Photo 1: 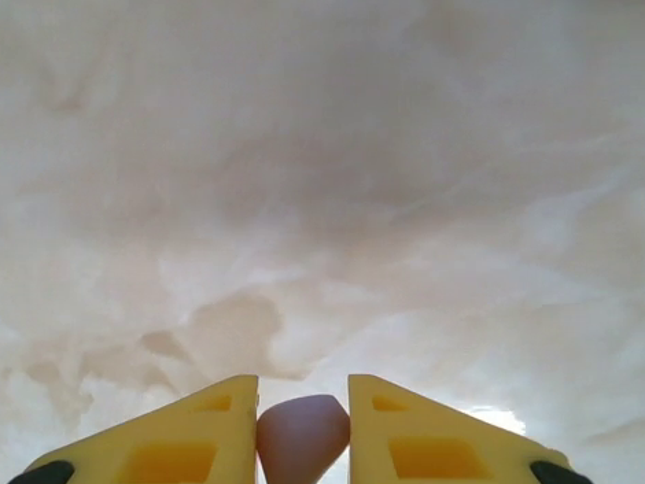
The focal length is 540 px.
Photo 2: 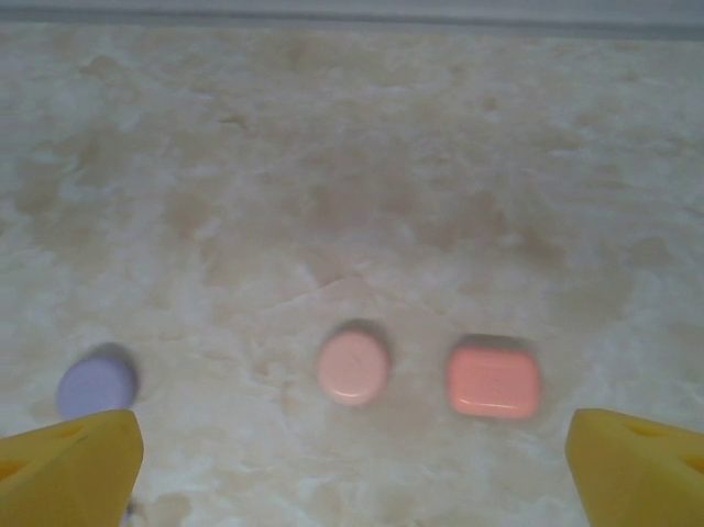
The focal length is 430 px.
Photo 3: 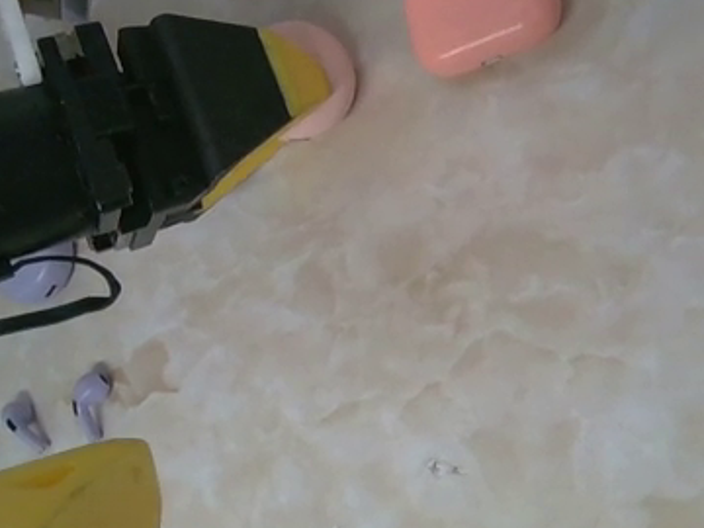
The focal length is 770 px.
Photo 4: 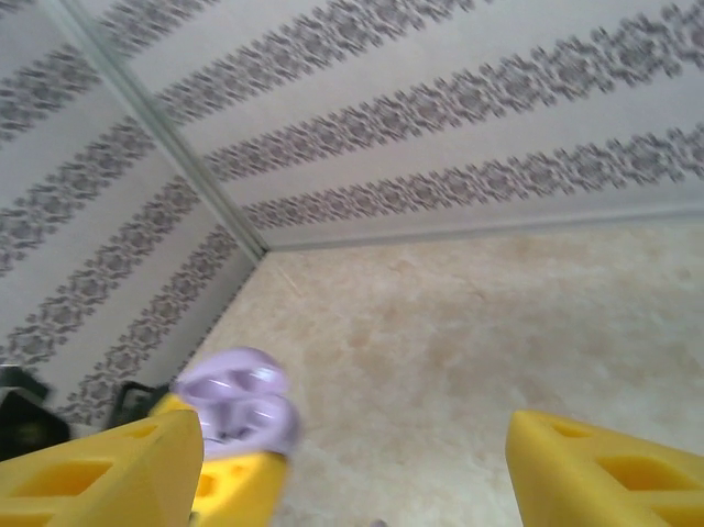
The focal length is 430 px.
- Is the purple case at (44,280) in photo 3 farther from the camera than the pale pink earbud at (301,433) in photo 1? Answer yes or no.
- yes
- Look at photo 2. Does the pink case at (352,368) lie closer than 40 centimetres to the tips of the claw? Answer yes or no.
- yes
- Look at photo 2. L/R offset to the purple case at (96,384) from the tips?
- left: 17 centimetres
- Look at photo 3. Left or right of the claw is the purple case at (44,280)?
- left
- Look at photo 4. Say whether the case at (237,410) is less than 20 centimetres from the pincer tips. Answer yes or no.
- yes
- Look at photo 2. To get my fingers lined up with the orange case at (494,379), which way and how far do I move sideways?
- right: 9 centimetres
